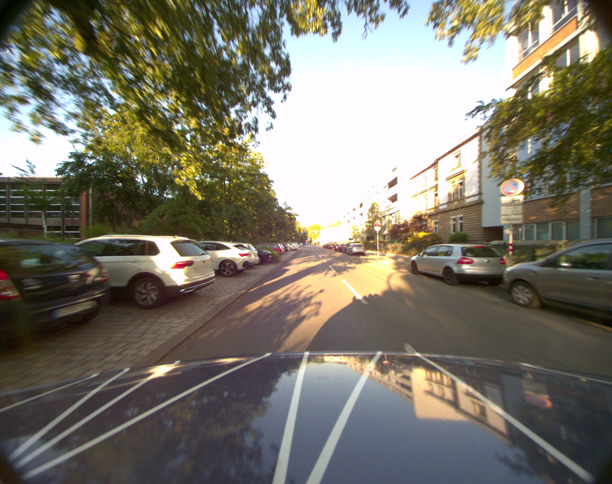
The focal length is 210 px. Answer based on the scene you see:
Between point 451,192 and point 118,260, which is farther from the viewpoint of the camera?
point 451,192

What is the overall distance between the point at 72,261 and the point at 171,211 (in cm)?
969

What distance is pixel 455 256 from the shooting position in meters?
7.49

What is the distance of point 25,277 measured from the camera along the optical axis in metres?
2.97

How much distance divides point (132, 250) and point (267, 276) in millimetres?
6628

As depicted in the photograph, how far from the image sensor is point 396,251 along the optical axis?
2725cm

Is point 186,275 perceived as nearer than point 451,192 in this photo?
Yes

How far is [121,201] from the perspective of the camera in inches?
909

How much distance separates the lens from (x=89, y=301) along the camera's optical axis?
3477 millimetres

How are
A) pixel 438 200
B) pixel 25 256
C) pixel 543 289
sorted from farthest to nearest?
pixel 438 200
pixel 543 289
pixel 25 256

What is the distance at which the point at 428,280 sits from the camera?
9.21 metres

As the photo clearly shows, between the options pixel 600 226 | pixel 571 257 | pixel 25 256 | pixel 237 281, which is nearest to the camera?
pixel 25 256

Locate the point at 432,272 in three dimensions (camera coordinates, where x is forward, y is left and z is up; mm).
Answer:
(8653, -5064, -1119)

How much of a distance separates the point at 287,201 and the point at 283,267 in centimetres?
3643

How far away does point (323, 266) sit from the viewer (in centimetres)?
1400

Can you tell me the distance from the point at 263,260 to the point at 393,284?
881 cm

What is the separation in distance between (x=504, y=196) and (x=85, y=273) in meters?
11.9

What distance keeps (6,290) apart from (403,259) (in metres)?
21.2

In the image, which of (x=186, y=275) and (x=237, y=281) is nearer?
(x=186, y=275)

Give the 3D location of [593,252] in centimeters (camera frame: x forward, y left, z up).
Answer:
(388, -516, -15)

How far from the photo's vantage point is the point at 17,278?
2905 mm

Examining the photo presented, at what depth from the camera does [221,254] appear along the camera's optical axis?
30.9 feet

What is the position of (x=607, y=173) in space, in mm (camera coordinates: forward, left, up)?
(7303, -10189, 2402)
